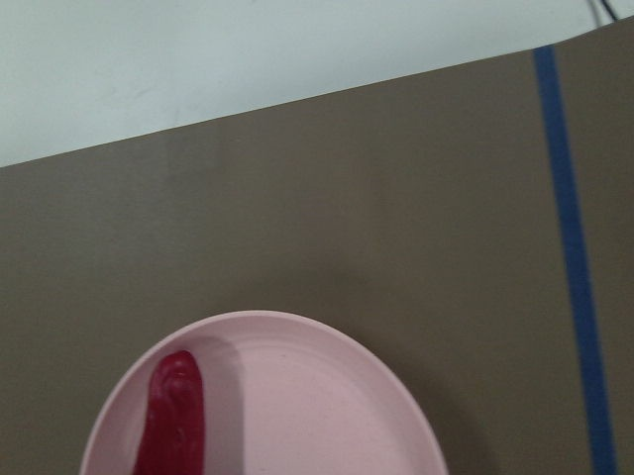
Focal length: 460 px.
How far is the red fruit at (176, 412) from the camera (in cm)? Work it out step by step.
Actual span ≈ 2.9 cm
Endpoints: (147, 412), (203, 412)
Span in pixels = 203 − 147 = 56 px
Distance from the camera = focal length × actual span ÷ span in pixels = 460 × 2.9 ÷ 56 = 23.8 cm
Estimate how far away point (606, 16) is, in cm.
32.9
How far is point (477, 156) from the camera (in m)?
0.250
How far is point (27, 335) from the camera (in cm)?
31.5
